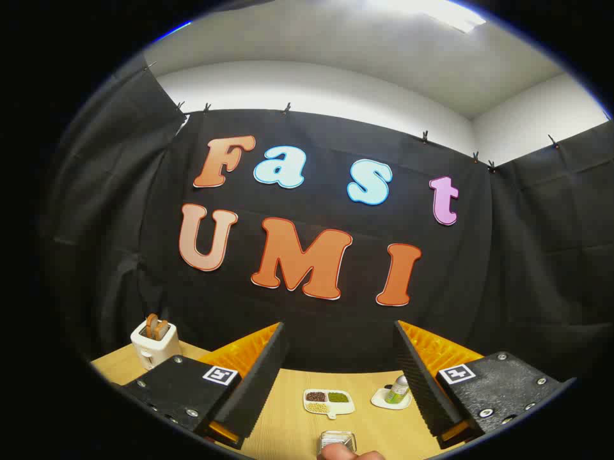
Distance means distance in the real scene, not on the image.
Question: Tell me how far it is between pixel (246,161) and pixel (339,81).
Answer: 108.2 cm

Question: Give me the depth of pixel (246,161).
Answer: 88.9 cm

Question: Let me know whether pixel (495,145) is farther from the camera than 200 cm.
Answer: no

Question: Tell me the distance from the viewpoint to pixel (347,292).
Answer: 74.8 cm

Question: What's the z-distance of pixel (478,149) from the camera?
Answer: 118.8 cm

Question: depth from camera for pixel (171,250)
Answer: 85.7 cm

